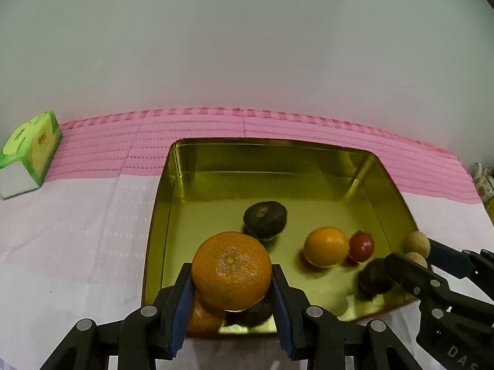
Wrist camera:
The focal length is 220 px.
Operator: I'd like the distance from the camera to the mandarin. Answer in inches. Reply in plain English.
Robot: The z-distance from the camera to the mandarin is 3.8 inches.
Operator: From this photo, how wide is the mandarin in inches? Reply in plain English.
Robot: Side to side, the width of the mandarin is about 1.5 inches.
